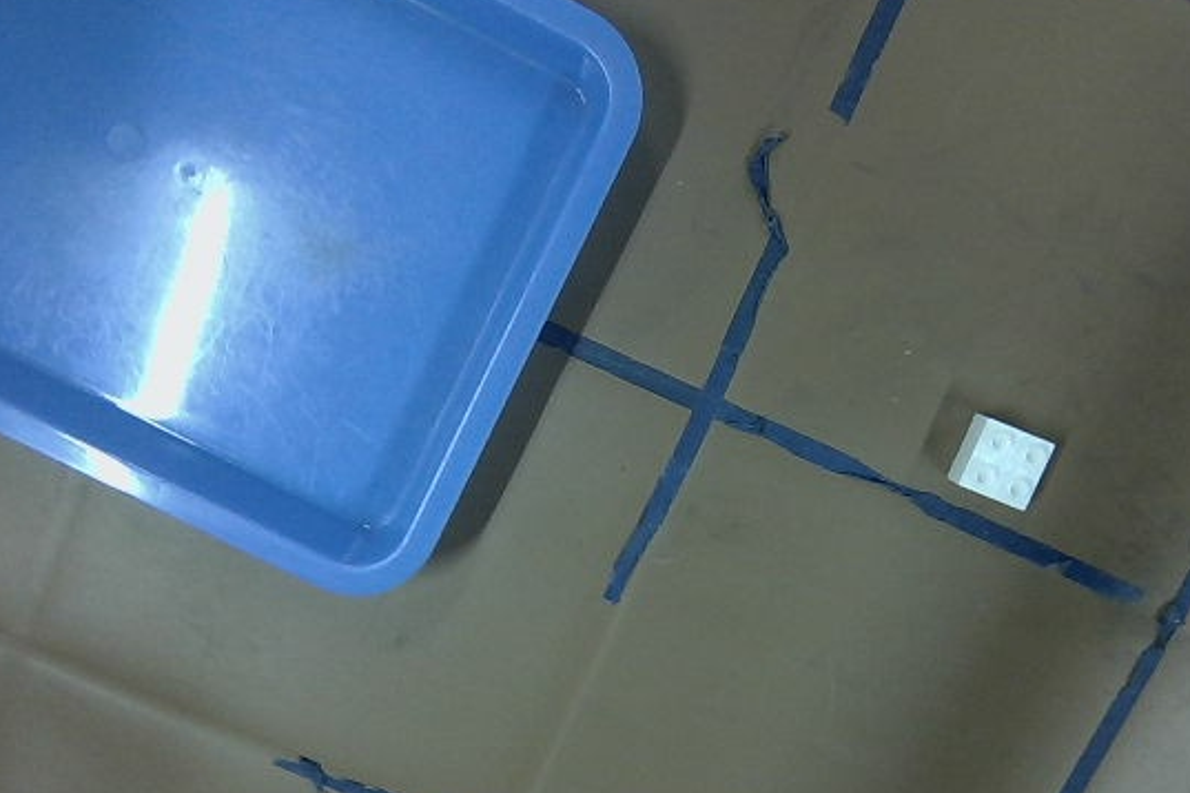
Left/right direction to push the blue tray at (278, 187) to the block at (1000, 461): right.
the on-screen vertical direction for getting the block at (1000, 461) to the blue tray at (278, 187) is up
